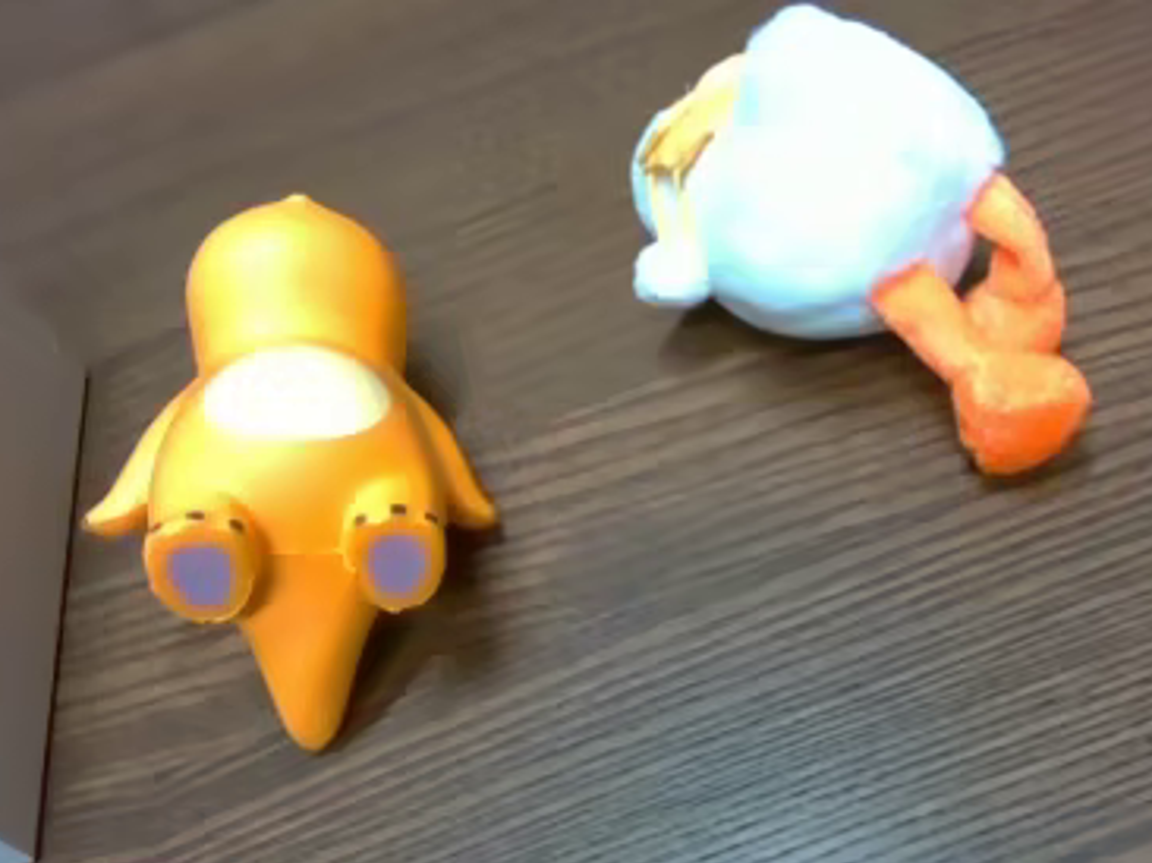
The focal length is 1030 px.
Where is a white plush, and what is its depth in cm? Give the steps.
Pixel: (851, 159)
Edge pixels: (712, 140), (962, 268)
Size in the image = sqrt((962 - 712)^2 + (268 - 140)^2) = 281 px
Physical size ≈ 7.2 cm
Depth = focal length * physical size / size in the image = 1030 * 7.2 / 281 = 26.4 cm
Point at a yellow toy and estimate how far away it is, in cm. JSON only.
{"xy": [297, 477], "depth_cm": 22.0}
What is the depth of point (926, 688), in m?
0.230
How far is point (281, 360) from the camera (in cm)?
23.3
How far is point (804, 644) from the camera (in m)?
0.243
